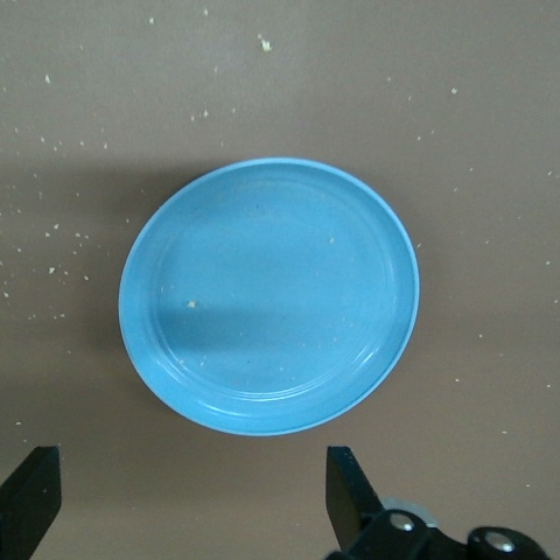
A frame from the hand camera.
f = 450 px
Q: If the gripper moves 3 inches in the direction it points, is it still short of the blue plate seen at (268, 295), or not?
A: yes
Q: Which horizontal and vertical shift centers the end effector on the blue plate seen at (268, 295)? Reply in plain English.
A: In the wrist camera view, aligning the jaws with the blue plate seen at (268, 295) takes a move of 1.6 inches right and 1.6 inches up.
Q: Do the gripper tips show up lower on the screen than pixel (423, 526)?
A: No.
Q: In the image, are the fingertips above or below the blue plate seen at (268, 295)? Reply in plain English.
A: In the image, the fingertips are below the blue plate seen at (268, 295).
